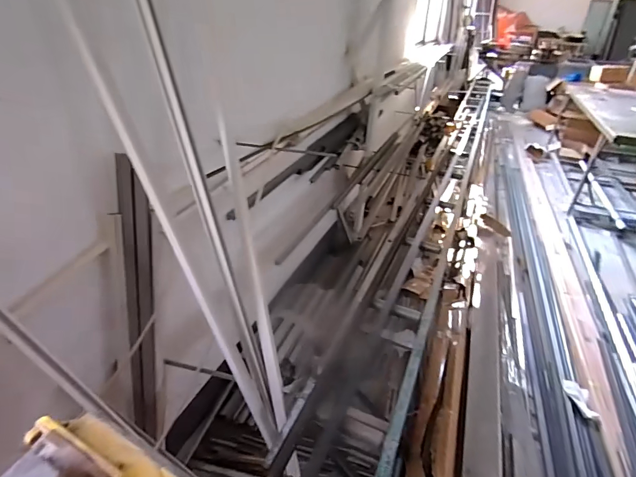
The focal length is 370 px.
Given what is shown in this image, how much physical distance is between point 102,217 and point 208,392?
2.921ft

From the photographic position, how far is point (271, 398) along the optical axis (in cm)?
91.2

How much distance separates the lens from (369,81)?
2270 mm

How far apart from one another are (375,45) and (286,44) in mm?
590

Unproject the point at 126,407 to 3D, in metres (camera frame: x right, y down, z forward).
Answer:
(-0.487, 0.430, 0.950)

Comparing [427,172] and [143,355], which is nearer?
[143,355]

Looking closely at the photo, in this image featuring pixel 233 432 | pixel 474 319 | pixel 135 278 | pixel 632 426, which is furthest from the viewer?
pixel 474 319

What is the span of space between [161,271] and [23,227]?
332 millimetres

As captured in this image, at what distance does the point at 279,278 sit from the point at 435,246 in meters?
0.850

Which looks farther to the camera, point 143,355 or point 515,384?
point 515,384

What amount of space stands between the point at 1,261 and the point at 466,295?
2.289 m

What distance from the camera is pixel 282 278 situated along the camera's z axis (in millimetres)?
2090

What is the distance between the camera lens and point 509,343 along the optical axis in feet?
7.007

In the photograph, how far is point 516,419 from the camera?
167.9cm

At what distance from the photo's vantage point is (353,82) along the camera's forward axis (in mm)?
2361

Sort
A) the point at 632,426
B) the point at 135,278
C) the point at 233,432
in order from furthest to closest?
the point at 632,426 → the point at 233,432 → the point at 135,278

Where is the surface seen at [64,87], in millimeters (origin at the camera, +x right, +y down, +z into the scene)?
(-482, -287, 711)

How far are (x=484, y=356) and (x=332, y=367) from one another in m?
1.334

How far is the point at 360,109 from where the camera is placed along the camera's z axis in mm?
2557

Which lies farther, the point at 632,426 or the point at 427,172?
the point at 427,172

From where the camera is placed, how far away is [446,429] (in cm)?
150.5

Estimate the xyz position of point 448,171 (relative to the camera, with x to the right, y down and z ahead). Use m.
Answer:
(0.830, -0.426, 2.385)

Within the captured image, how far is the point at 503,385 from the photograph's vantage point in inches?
72.05
